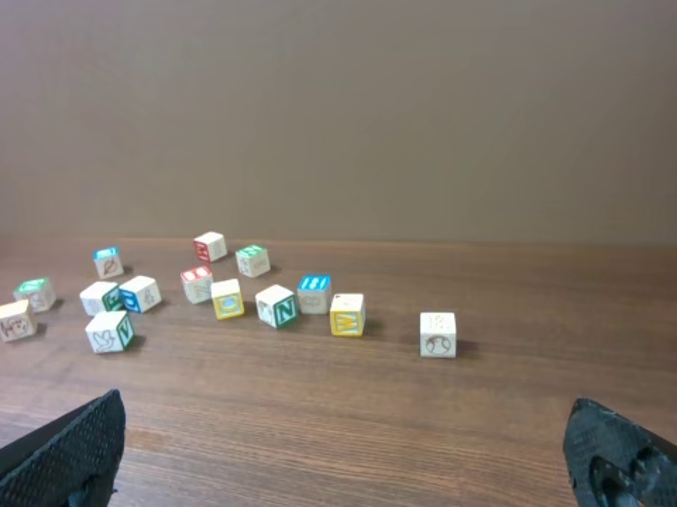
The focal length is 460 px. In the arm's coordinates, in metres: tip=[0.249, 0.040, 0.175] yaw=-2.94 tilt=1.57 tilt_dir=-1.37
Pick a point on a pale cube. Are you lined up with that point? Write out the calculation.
Pale cube: pixel (436, 321)
Going straight down, the gripper lands: below the image
Gap right in the image ≈ 0.066 m
Gap up in the image ≈ 0.268 m
Image right, in the arm's axes = (cos(yaw), sin(yaw)) = (cos(-2.94), sin(-2.94)) = (-0.980, -0.200)
Image up, in the arm's axes = (-sin(yaw), cos(yaw)) = (0.200, -0.980)
Move = gap right × image right + gap up × image up = 0.066 × (-0.980, -0.200) + 0.268 × (0.200, -0.980) = (-0.011, -0.276) m
New position = tip + move = (0.249, 0.040) + (-0.011, -0.276) = (0.238, -0.236) m
Distance to move = √((-0.011)² + (-0.276)²) = 0.276 m
Lined up (within 0.02 m)? 0.276 ≥ 0.02, so no
